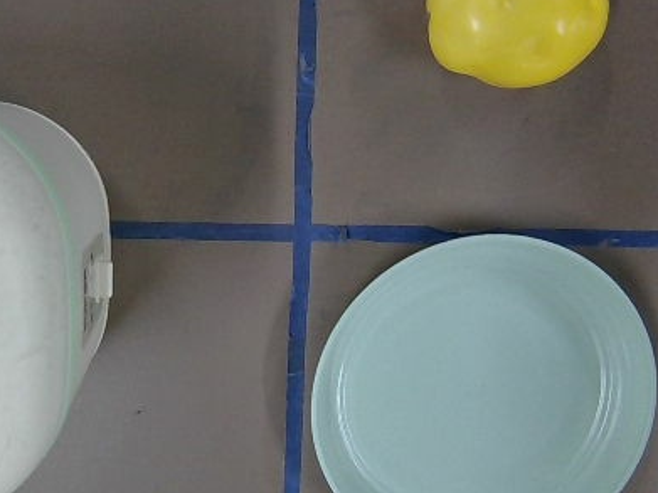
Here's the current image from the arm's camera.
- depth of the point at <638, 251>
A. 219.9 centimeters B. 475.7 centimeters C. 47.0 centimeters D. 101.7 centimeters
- C
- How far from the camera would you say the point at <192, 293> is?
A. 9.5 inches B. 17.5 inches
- B
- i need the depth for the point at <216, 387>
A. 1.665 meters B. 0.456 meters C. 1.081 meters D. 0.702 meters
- B
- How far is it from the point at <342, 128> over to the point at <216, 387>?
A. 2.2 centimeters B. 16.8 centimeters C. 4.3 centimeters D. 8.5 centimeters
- B
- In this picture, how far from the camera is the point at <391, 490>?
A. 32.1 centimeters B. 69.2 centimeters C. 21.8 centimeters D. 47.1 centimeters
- D
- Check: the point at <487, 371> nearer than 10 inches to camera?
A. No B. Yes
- A
